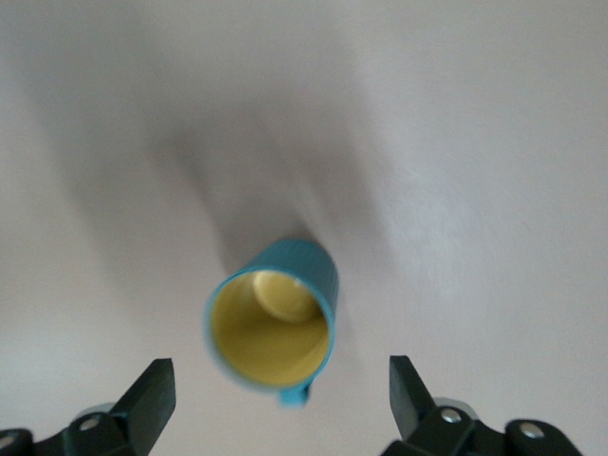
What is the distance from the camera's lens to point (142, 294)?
331 millimetres

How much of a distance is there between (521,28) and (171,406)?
12.22 inches

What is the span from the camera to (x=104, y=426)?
0.103 m

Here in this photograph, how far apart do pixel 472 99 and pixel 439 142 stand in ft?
0.122

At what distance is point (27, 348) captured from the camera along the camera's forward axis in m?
0.360

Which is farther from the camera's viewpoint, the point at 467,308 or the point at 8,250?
the point at 8,250

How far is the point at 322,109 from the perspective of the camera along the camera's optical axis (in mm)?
280

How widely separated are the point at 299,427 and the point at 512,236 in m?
0.244

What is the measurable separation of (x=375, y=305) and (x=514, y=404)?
0.140m

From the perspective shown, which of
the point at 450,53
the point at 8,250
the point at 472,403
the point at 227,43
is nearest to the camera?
the point at 450,53

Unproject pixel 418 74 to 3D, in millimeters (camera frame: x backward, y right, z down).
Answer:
(-266, 82, -113)

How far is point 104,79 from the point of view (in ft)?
0.986

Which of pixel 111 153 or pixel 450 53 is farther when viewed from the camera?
pixel 111 153

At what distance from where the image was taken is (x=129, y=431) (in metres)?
0.112

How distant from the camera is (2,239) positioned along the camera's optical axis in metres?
0.342

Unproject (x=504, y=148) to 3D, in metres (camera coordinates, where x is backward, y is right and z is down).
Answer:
(-0.267, 0.145, -0.059)

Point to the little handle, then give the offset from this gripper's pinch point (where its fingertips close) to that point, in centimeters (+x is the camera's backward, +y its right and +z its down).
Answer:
(294, 396), offset (-7.3, 0.3, 4.8)

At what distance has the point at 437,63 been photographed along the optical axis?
26.3 cm
